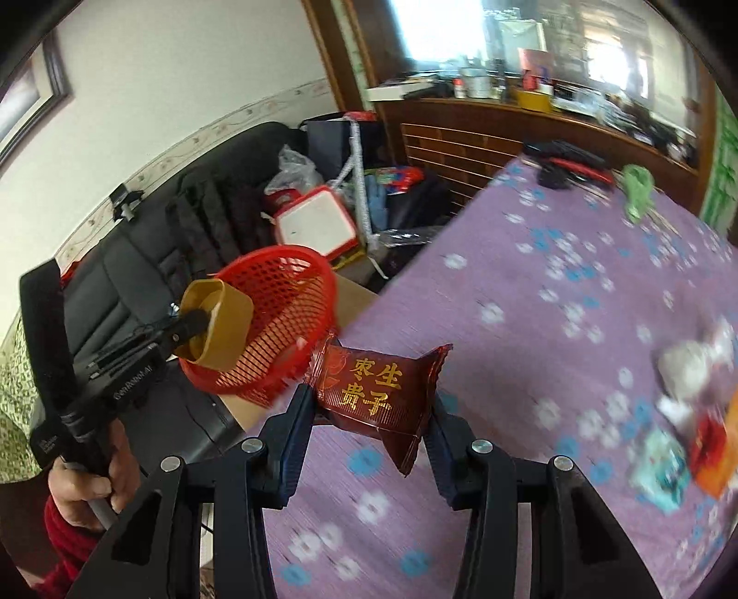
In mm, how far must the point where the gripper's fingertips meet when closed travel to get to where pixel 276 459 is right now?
65

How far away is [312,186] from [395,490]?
1.001 meters

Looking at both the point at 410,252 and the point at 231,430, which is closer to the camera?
the point at 231,430

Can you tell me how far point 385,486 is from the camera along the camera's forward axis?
0.189 m

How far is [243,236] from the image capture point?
30.15 inches

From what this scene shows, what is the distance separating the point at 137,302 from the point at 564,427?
120.9 cm

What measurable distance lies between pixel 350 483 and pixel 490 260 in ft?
0.916

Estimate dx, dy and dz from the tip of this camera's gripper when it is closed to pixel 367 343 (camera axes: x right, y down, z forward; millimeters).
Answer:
(3, -12, 145)

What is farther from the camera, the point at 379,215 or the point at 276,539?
the point at 379,215

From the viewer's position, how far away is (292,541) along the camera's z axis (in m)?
0.168

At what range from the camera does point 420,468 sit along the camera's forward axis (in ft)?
0.631

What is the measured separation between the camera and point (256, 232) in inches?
30.78

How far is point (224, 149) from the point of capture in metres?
0.934

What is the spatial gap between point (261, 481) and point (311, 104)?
166.7 centimetres

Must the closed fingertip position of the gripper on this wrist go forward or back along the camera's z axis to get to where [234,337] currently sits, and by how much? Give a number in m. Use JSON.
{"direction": "forward", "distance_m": 0.059}

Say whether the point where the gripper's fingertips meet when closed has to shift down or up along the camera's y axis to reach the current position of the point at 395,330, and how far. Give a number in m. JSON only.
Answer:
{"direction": "up", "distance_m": 0.025}

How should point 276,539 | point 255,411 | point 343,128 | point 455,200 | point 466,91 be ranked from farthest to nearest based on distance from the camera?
point 455,200 > point 343,128 > point 466,91 > point 255,411 > point 276,539

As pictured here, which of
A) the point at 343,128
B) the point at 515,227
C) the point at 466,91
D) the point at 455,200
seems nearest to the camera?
the point at 515,227

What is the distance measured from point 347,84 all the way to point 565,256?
132.1 cm

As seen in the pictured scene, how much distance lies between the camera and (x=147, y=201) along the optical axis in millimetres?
815

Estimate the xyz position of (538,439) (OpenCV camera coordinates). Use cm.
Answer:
(13.8, 9.7, 17.9)

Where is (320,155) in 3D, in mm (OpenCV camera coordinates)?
(-170, -644, 980)

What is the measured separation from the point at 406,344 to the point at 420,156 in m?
1.017

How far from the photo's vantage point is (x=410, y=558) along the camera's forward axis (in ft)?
0.483

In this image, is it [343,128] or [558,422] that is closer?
[558,422]

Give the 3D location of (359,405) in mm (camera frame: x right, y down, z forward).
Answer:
(-2, 31, 99)

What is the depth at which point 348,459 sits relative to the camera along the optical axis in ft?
0.685
